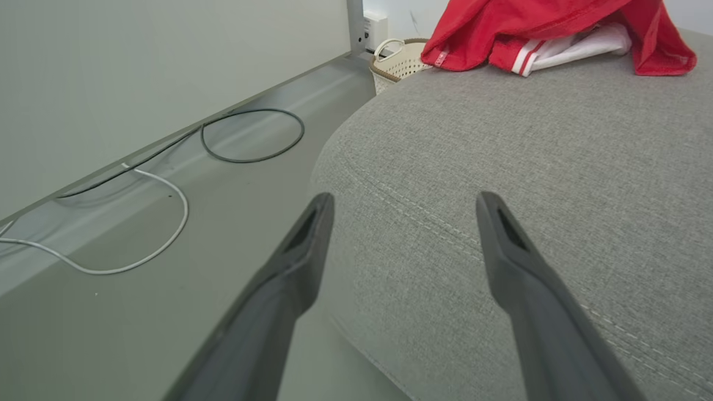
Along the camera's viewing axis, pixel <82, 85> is 54 centimetres out.
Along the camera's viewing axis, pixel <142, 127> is 63 centimetres out.
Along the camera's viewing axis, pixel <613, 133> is 22 centimetres out.
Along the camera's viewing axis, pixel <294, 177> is 67 centimetres out.
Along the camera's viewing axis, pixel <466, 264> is 21 centimetres out.
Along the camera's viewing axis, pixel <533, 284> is 7 centimetres out.
